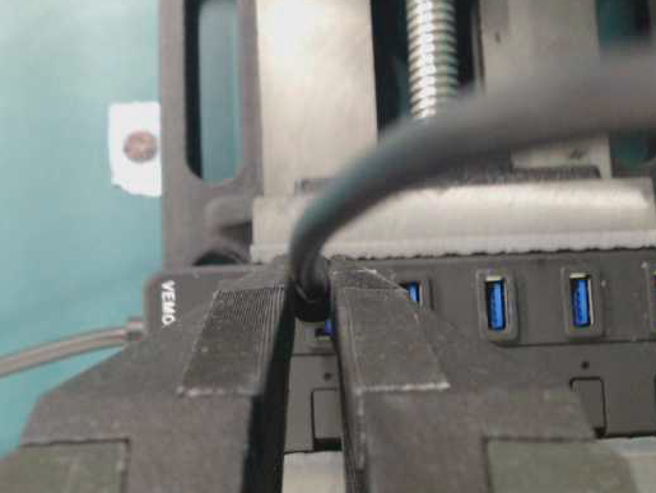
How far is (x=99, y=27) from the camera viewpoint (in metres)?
0.269

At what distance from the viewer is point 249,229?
243mm

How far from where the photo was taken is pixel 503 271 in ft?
0.660

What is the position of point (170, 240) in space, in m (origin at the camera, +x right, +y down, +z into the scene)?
(-0.047, -0.002, 0.248)

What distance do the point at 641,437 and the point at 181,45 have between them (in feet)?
0.570

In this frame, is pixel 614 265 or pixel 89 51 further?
pixel 89 51

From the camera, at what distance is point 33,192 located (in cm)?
26.1

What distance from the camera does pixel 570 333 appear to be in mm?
199

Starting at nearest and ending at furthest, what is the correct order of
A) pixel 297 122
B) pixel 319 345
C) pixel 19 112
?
pixel 319 345 → pixel 297 122 → pixel 19 112

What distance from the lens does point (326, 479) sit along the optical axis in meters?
0.194

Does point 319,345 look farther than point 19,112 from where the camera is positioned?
No

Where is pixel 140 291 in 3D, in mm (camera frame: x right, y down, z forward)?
(-58, 14, 256)

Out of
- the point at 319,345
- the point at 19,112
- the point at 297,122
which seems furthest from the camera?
the point at 19,112

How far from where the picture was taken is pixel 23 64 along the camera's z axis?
0.267 m

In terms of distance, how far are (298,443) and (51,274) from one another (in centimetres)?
10.8

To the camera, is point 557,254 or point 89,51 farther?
point 89,51

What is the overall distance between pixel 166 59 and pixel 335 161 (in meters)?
0.068

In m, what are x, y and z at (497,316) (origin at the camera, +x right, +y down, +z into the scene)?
(0.041, 0.017, 0.202)

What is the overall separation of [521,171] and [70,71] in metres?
0.148

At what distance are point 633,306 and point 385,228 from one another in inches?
2.49

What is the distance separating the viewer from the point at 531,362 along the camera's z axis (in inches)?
7.83

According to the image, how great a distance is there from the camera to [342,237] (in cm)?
20.4

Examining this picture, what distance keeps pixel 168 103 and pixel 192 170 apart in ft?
0.072
